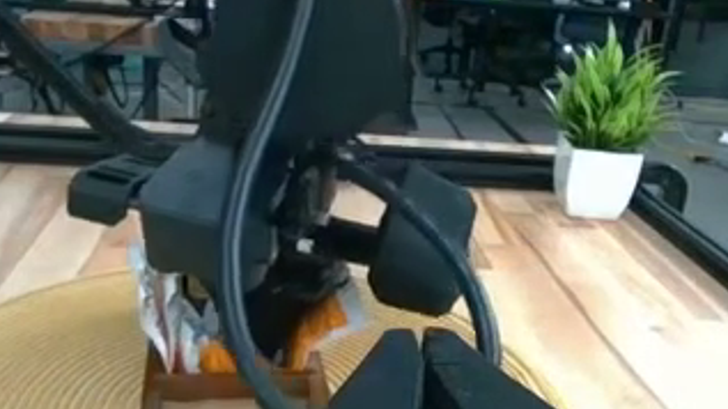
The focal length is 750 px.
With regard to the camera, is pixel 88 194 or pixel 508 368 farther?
pixel 508 368

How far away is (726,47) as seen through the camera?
4543mm

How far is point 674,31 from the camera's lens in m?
4.419

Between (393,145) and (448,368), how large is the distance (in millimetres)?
720

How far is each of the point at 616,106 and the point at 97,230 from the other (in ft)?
1.483

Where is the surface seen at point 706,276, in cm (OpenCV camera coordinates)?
(27.8, 5.9, 60.3)

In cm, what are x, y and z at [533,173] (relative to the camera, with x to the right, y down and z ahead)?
(17.7, -3.2, 78.4)

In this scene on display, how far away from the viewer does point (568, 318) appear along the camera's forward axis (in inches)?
20.15

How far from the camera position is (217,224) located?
0.822 ft

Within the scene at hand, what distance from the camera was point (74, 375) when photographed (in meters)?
0.393

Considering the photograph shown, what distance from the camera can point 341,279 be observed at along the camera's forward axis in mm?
342

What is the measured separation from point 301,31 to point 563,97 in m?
0.520

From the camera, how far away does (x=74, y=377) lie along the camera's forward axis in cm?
39.1

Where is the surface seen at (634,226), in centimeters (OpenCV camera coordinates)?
(25.7, 2.1, 70.7)

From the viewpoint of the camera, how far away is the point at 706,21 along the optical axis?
177.77 inches

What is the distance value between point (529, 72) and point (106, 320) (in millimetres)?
4178

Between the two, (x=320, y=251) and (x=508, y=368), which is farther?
(x=508, y=368)

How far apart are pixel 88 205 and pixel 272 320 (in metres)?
0.101

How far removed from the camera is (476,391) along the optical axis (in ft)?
0.270

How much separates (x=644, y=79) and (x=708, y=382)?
308mm
